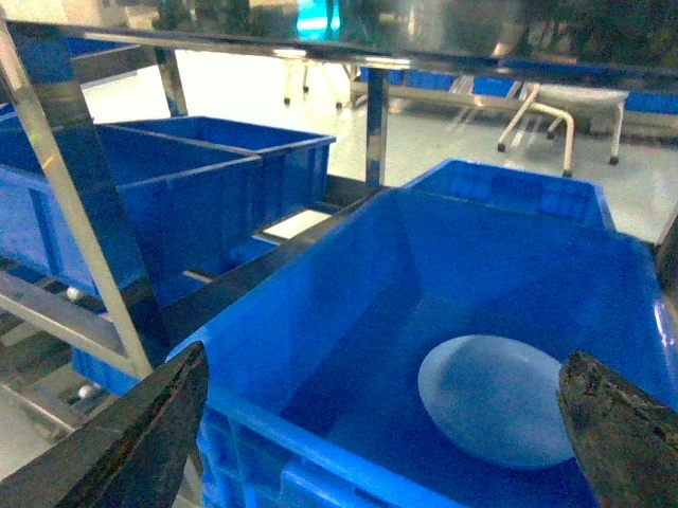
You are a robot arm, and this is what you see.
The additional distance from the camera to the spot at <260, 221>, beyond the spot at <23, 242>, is 11.2 in.
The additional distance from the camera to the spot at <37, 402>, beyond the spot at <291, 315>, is 20.5 in.
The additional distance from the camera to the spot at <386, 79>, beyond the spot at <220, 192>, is 7.8 in.
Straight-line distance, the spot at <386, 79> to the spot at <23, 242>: 29.5 in.
